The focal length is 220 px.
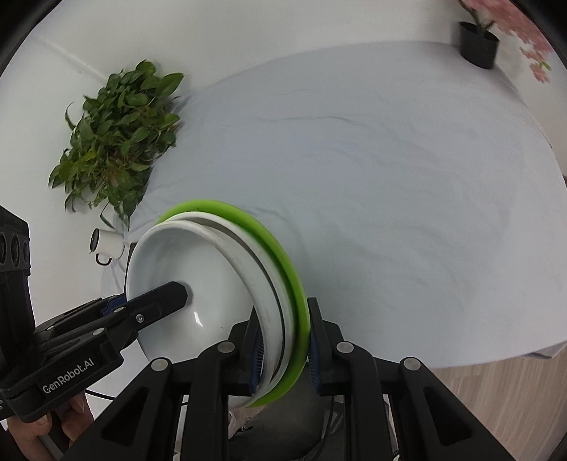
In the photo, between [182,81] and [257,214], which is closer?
[257,214]

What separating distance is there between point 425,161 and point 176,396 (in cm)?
39.3

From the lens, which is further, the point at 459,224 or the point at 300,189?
the point at 300,189

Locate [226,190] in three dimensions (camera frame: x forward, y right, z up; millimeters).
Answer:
(454, -120, 85)

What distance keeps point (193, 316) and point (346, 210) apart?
0.27 m

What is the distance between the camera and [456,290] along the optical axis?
228mm

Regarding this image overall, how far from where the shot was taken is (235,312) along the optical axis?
0.14 meters

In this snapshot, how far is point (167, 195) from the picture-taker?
56.2 cm

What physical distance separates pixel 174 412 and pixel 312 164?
0.38 meters

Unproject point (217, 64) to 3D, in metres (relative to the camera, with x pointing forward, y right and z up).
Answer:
(0.570, -0.220, 0.565)

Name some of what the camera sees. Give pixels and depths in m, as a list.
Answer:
- table (394,176): 0.308 m

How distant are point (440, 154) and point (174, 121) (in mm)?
736

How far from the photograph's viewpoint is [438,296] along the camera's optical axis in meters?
0.24

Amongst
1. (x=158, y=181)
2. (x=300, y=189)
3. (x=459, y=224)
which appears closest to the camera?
(x=459, y=224)

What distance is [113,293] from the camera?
62.3 centimetres

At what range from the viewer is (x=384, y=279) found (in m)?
0.28

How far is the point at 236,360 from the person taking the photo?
0.233 feet

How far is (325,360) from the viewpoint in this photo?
0.07 m
